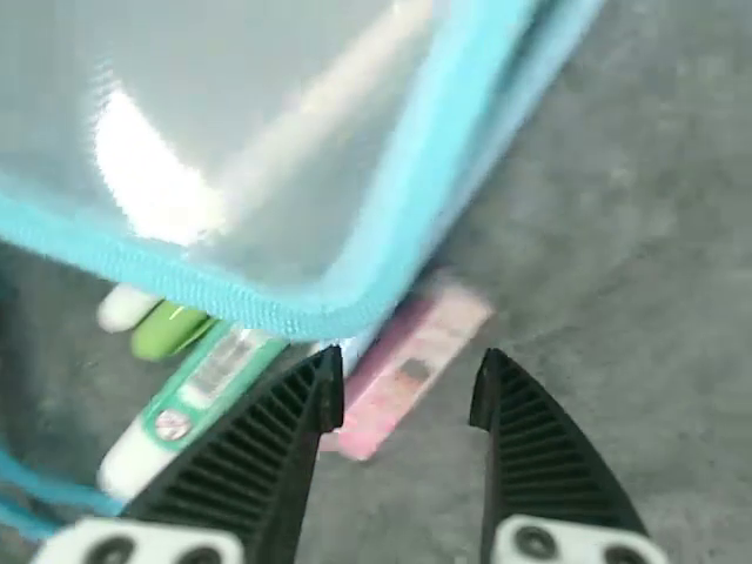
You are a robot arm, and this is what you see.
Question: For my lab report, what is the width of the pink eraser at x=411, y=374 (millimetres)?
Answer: 21 mm

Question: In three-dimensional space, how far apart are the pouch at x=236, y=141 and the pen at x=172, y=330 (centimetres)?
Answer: 5.6 cm

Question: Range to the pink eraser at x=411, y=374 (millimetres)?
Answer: 152 mm

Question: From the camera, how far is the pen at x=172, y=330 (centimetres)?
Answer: 15.0 cm

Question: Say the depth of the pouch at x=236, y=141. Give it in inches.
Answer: 5.7 in

